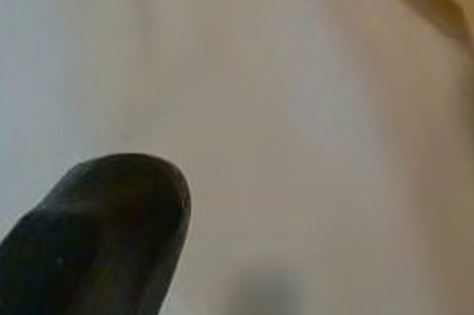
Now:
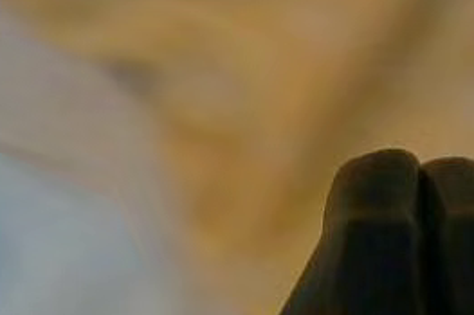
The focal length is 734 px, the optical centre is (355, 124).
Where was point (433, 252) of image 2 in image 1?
on the gripper
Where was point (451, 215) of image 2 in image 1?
on the gripper
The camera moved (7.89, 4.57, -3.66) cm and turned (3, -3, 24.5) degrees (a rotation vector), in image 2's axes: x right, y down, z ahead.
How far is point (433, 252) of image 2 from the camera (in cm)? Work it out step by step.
Same point in image 1: it moves with the camera, so can't triangulate
Depth ≈ 7.3 cm
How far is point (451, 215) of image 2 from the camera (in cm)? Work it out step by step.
Same point in image 1: it moves with the camera, so can't triangulate
Depth ≈ 7.7 cm
